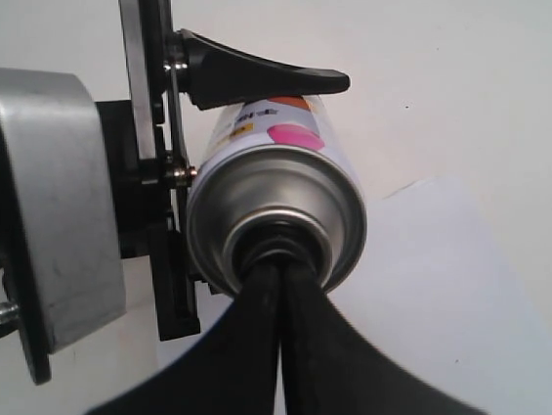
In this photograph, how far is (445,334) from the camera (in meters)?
0.279

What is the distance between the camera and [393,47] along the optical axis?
1.366ft

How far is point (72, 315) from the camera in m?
0.135

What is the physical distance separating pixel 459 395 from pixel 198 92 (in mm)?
206

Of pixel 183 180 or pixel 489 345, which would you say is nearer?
pixel 183 180

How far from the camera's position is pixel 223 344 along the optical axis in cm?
8.0

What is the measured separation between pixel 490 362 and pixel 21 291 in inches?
9.37

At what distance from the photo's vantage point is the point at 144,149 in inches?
7.24

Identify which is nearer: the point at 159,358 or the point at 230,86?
the point at 230,86

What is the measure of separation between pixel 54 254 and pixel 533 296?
0.853 ft

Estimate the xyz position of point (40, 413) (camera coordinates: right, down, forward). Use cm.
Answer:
(-14.6, 12.7, 30.6)

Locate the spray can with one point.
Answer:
[294, 184]

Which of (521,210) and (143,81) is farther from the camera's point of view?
(521,210)

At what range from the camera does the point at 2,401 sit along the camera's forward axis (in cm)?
31.6

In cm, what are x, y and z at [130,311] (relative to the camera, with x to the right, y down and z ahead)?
(-9.9, 7.0, 33.0)

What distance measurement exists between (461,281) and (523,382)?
0.061 meters

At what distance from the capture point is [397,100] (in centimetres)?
38.3

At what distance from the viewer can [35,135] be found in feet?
0.387
